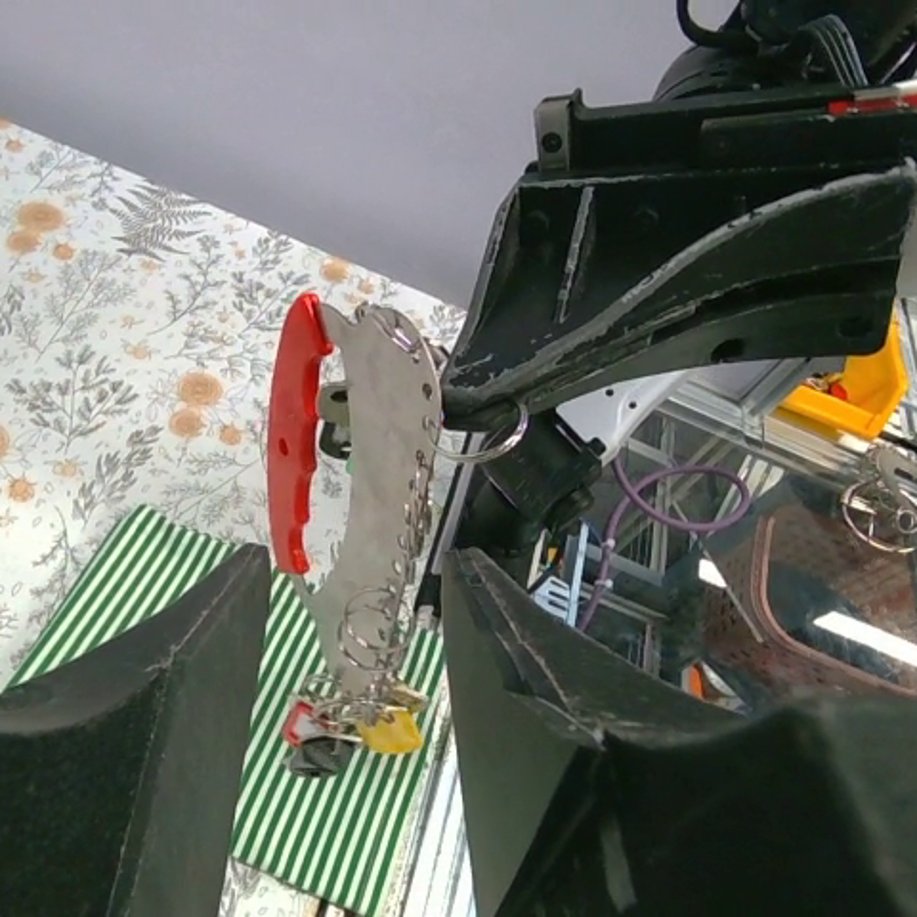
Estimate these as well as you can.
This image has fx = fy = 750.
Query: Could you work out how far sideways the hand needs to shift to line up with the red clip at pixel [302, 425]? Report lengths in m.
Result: 0.014 meters left, roughly.
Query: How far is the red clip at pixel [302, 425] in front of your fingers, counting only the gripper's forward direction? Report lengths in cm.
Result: 5.7 centimeters more.
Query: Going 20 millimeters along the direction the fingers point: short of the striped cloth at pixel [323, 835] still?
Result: Yes.
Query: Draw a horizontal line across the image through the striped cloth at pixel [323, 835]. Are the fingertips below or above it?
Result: The fingertips appear above the striped cloth at pixel [323, 835] in the image.
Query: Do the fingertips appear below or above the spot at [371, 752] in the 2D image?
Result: In the 2D image, the fingertips are above the spot at [371, 752].
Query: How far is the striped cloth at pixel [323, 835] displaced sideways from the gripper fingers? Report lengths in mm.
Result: Estimate: 26 millimeters left.
